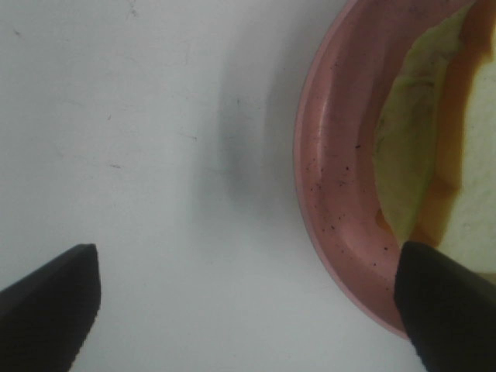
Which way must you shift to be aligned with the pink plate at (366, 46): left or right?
right
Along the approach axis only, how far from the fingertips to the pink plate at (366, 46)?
10.1 centimeters
